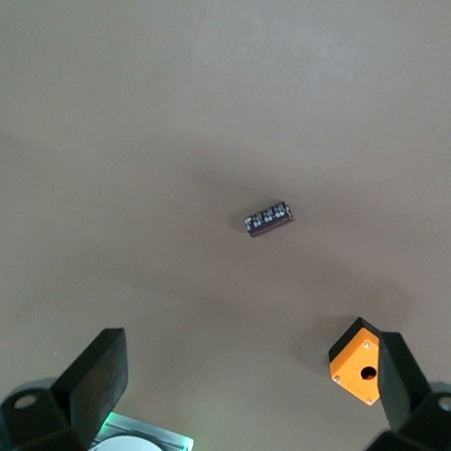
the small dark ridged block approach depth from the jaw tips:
42 cm.
